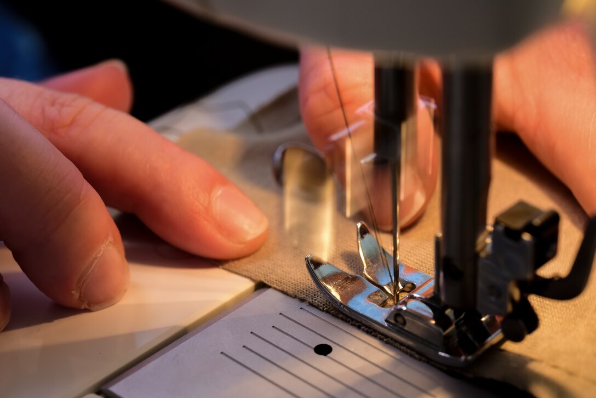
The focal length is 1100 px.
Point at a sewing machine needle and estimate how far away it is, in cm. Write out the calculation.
Location: (396, 224)
Endpoints: (396, 303), (400, 137)
Span in pixels = sqrt((400 - 396)^2 + (303 - 137)^2) = 166 px
Physical span ≈ 2.8 cm
Distance from the camera = focal length * physical span / span in pixels = 1100 * 2.8 / 166 = 18.6 cm
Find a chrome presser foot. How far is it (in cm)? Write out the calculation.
Location: (410, 308)
Endpoints: (309, 254), (485, 349)
Span in pixels = sqrt((485 - 309)^2 + (349 - 254)^2) = 200 px
Physical span ≈ 3.3 cm
Distance from the camera = focal length * physical span / span in pixels = 1100 * 3.3 / 200 = 18.1 cm
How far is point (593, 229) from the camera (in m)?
0.164
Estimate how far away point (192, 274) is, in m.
0.213
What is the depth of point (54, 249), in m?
0.191
